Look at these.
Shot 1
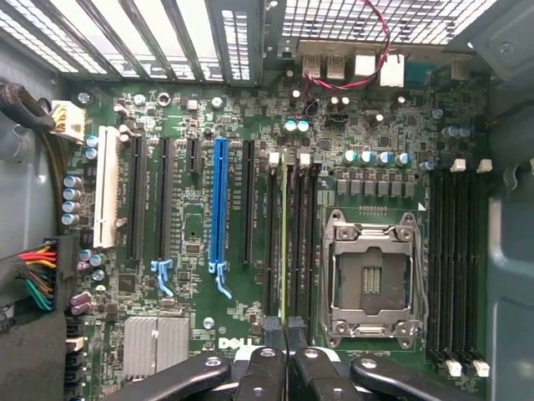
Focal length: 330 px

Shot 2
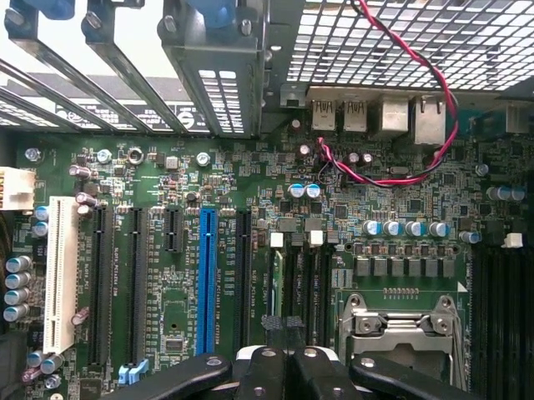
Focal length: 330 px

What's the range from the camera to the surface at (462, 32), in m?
Approximately 0.112 metres.
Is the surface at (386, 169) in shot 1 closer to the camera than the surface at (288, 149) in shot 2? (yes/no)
No.
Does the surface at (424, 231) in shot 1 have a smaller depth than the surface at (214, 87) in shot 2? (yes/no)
No.
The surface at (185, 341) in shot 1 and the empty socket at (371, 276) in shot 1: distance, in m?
Approximately 0.146 metres.
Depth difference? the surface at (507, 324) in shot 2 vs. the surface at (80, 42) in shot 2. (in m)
Approximately 0.105 metres.
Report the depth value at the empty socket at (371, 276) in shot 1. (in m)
Approximately 0.247 metres.
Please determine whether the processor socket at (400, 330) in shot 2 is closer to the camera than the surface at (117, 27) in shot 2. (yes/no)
No.
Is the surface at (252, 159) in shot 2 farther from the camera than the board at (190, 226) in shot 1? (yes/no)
No.
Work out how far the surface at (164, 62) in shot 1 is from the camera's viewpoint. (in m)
Approximately 0.217 metres.
